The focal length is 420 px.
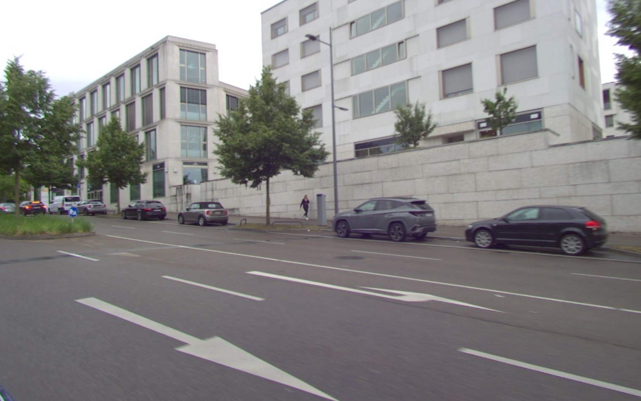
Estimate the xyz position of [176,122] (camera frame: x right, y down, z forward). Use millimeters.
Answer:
(-14823, -7833, 43284)

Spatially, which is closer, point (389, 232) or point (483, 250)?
point (483, 250)

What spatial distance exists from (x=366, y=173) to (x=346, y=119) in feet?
28.9

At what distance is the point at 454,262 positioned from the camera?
34.6ft

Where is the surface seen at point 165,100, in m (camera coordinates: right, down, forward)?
(-16.09, -10.12, 43.51)

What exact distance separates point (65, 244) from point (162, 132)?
103 ft

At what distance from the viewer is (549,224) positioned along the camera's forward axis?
1223 cm

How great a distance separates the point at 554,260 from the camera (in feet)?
36.8

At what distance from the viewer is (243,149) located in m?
20.8

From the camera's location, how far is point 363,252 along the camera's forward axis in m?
12.8

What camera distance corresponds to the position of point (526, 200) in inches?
769

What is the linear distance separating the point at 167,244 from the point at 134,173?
22.0 metres

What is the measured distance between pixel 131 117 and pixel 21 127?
30.2m

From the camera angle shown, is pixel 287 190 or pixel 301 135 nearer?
pixel 301 135

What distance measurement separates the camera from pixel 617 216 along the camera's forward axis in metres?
17.1

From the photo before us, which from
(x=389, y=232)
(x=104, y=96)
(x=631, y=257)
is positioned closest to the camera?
(x=631, y=257)

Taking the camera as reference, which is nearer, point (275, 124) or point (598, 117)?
point (275, 124)

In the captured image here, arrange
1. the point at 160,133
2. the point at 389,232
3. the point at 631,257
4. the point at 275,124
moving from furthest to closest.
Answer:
1. the point at 160,133
2. the point at 275,124
3. the point at 389,232
4. the point at 631,257

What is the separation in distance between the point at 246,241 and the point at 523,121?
17.8 m

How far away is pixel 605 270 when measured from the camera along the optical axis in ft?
30.6

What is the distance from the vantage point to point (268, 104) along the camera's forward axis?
23.1 metres

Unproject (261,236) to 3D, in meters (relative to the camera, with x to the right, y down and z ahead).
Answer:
(-2.65, 1.57, 18.85)

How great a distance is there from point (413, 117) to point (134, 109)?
3696 cm
